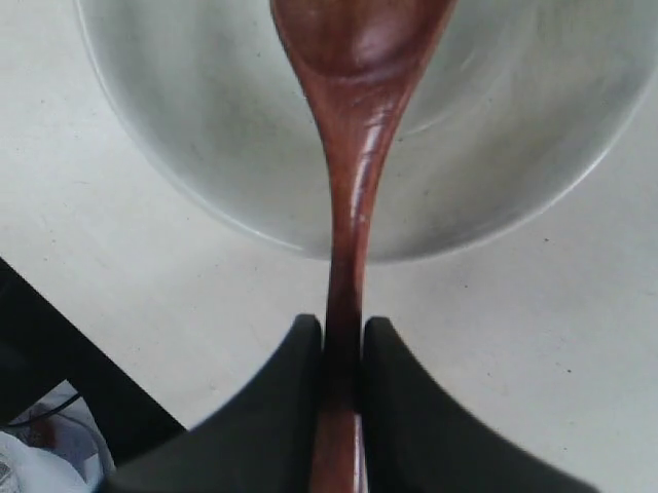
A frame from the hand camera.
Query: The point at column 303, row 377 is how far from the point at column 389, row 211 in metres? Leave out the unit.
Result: 0.068
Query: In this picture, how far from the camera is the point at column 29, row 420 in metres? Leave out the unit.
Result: 0.379
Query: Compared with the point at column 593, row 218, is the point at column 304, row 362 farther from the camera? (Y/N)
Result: N
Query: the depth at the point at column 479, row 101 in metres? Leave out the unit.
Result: 0.150
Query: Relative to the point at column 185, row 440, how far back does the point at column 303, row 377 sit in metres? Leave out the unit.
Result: 0.021
